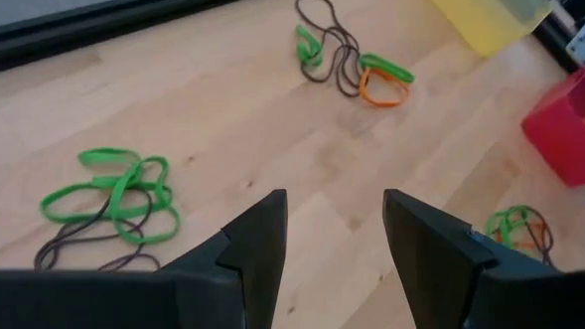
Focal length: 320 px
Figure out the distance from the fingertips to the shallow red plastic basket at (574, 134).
43.2 cm.

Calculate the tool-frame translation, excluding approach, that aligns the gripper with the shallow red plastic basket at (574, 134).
32.1 cm right; 5.7 cm down.

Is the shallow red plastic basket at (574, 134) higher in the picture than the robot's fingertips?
Yes.

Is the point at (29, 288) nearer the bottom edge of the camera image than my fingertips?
Yes.

